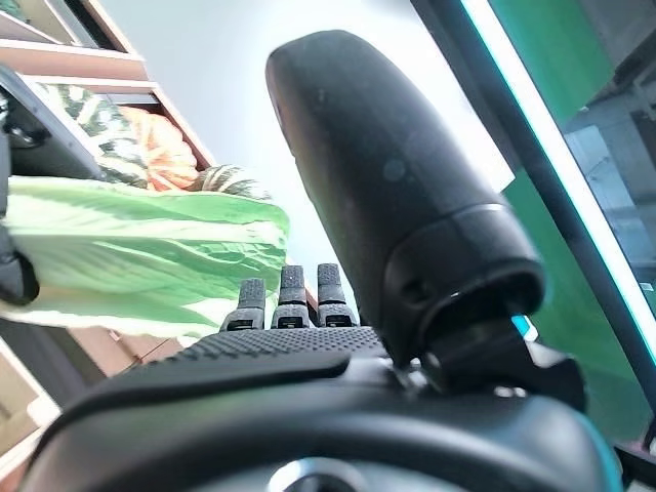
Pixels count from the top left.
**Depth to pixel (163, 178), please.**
621 mm.

